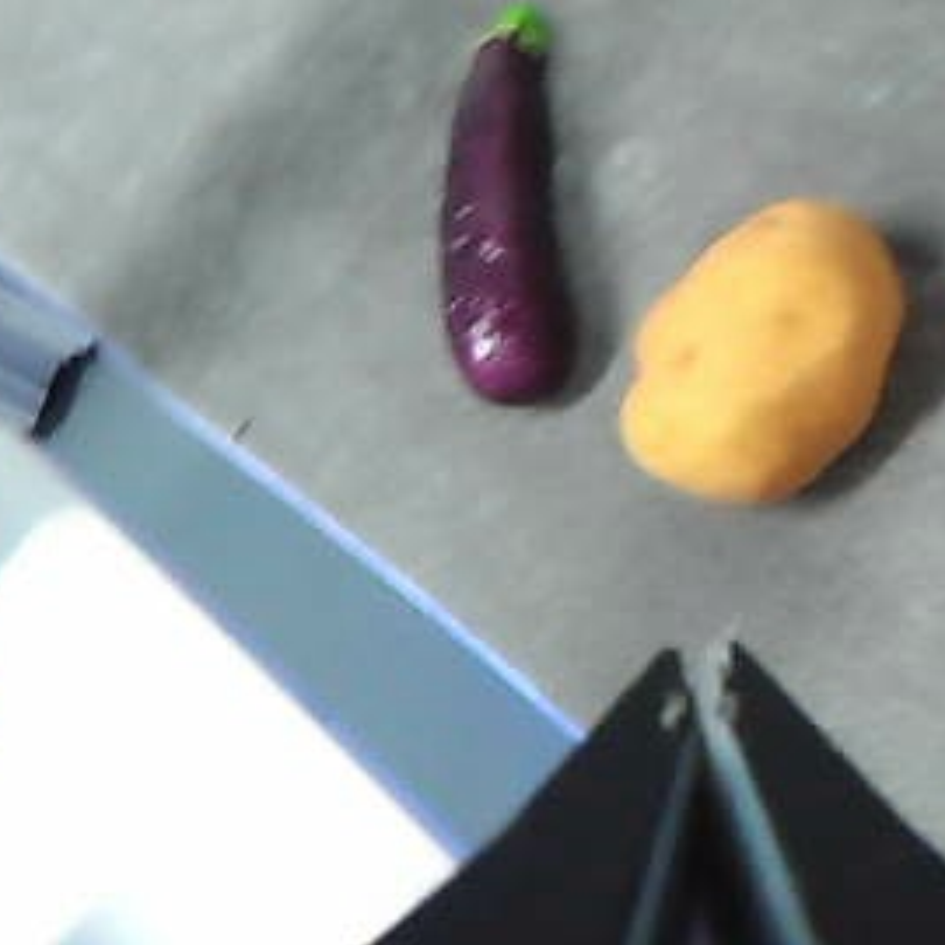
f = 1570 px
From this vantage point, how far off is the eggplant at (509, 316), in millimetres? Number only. 480
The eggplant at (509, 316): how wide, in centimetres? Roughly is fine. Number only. 4
